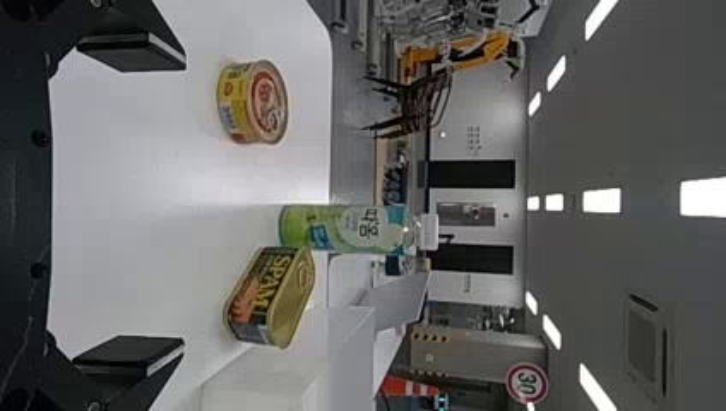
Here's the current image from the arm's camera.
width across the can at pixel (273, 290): 2.7 inches.
